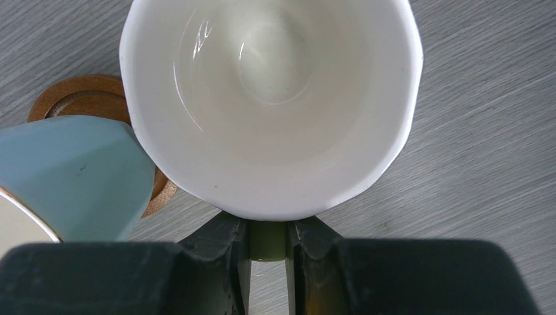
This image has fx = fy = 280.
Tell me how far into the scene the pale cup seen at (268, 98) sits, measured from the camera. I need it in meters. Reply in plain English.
Somewhere near 0.176 meters.
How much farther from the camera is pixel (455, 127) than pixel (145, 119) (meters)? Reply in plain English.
Around 0.118 meters, I think.
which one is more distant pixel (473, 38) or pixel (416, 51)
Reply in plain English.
Pixel (473, 38) is the farther one.
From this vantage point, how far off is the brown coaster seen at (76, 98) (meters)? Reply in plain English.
Somewhere near 0.184 meters.
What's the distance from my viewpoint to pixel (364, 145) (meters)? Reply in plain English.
Around 0.100 meters.
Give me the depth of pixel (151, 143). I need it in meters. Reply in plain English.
0.092 meters or so.
